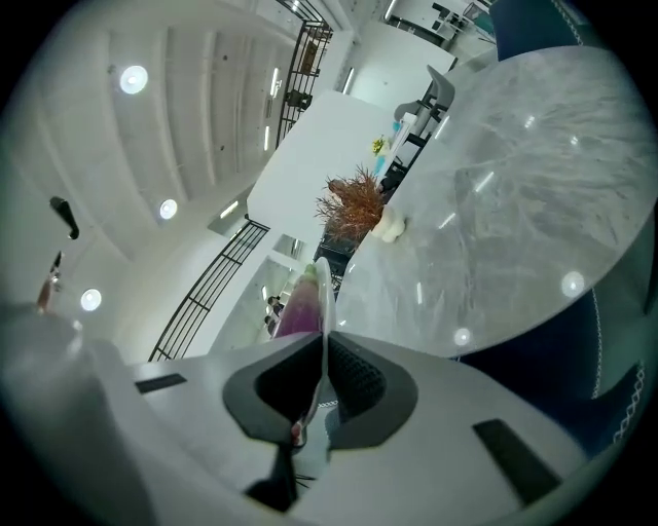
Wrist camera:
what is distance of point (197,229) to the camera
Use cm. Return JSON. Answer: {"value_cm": 446.1}
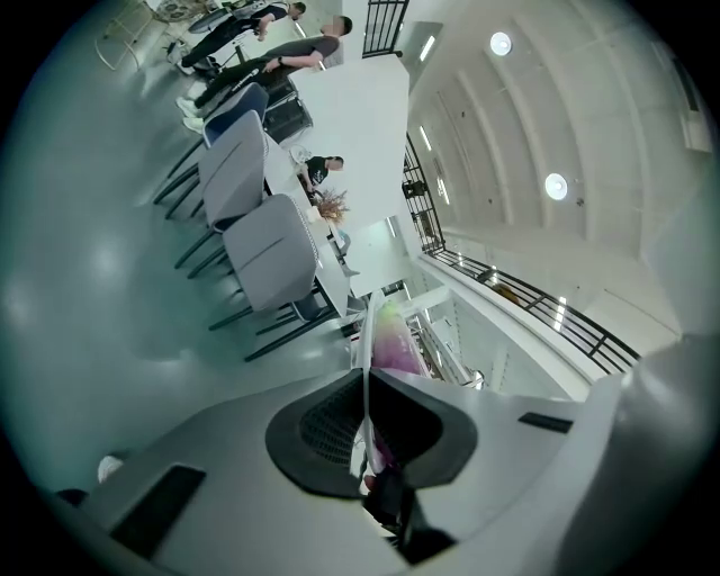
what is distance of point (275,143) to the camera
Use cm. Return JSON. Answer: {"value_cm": 87.1}
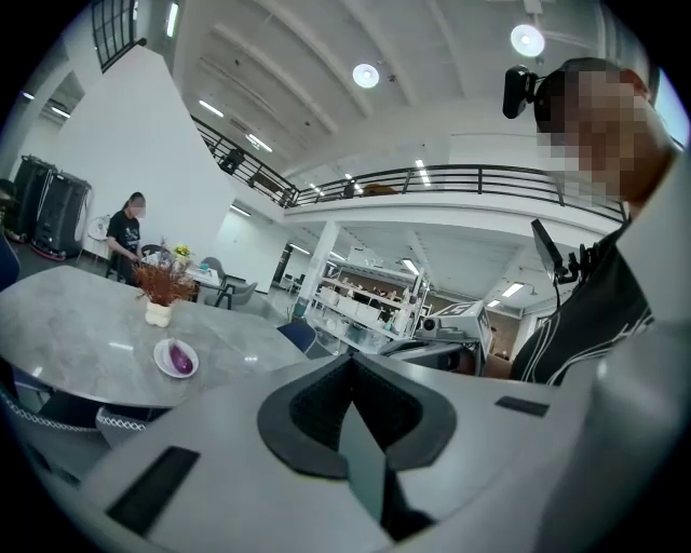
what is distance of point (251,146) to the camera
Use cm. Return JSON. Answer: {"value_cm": 531.1}
